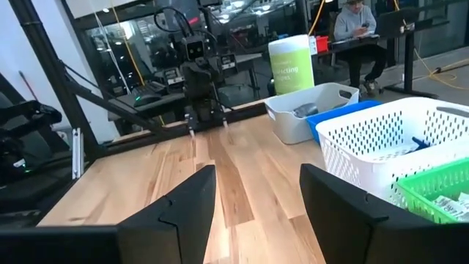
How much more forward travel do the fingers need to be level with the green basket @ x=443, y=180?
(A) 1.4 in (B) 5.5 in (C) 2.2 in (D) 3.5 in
(B) 5.5 in

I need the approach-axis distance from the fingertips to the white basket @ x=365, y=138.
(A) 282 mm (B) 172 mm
(A) 282 mm

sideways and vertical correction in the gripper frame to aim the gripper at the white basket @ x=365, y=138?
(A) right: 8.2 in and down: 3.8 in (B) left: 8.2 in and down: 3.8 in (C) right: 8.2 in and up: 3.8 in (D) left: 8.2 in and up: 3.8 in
(A) right: 8.2 in and down: 3.8 in

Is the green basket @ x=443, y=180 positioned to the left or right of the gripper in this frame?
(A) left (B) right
(B) right

